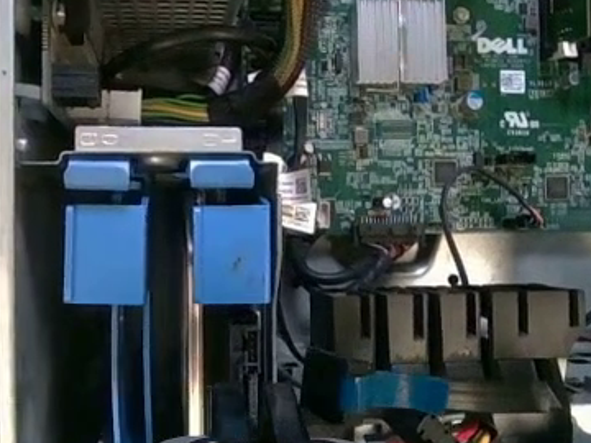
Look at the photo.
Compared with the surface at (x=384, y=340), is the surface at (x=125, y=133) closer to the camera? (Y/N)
Y
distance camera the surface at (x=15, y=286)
about 149 millimeters
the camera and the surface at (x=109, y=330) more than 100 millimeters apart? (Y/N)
Y
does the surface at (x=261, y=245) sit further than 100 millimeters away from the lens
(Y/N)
Y
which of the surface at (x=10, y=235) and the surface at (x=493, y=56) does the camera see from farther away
the surface at (x=493, y=56)
